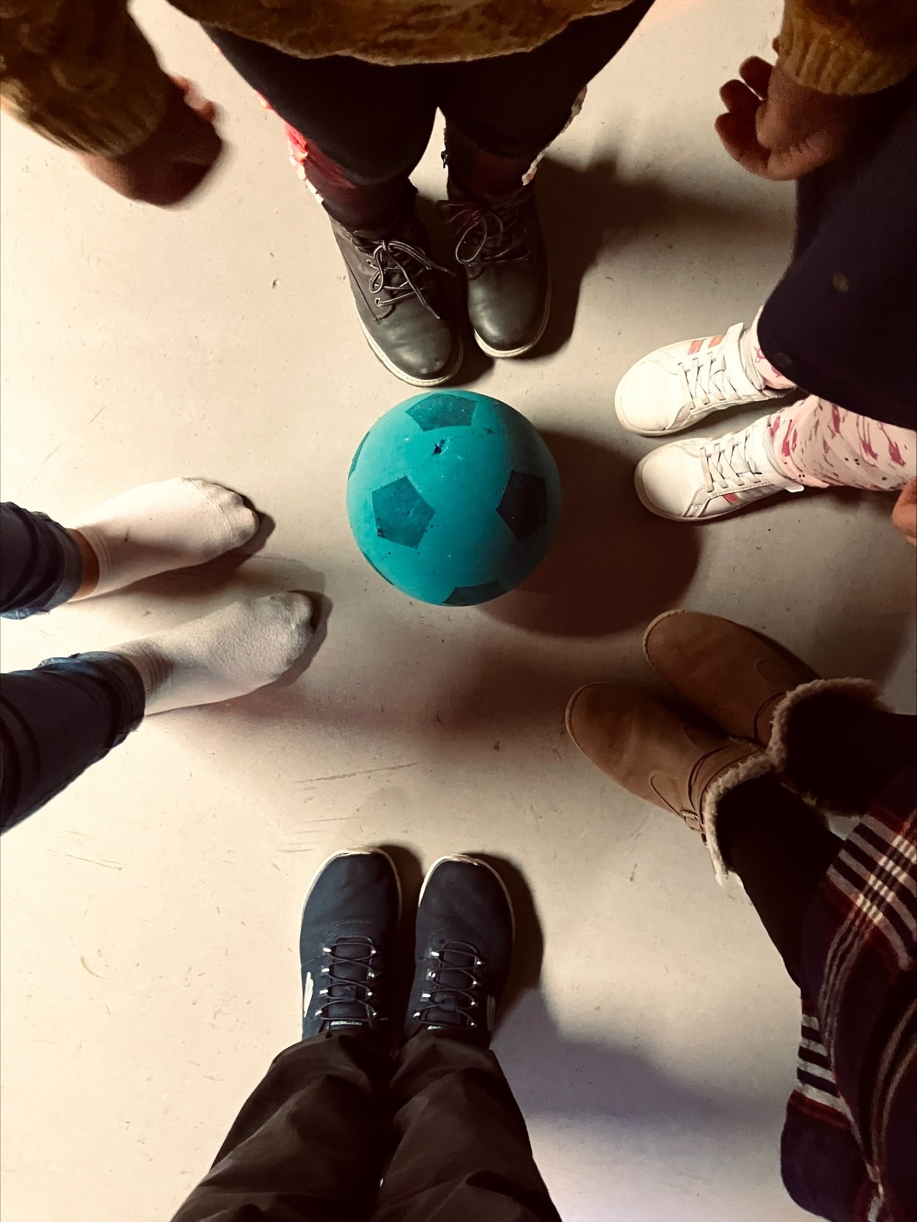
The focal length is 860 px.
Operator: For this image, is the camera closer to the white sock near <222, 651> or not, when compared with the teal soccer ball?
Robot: No.
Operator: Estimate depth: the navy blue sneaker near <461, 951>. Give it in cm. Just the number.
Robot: 88.5
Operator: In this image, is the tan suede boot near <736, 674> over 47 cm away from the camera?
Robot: Yes.
